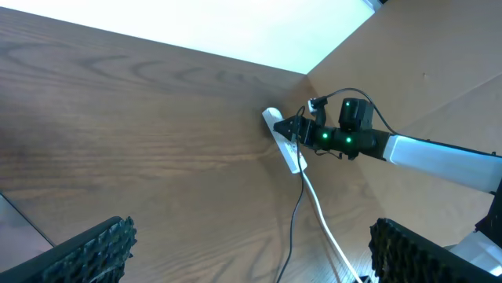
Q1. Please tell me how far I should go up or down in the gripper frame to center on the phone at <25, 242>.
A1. 0.170 m down

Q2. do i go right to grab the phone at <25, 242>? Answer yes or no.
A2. No

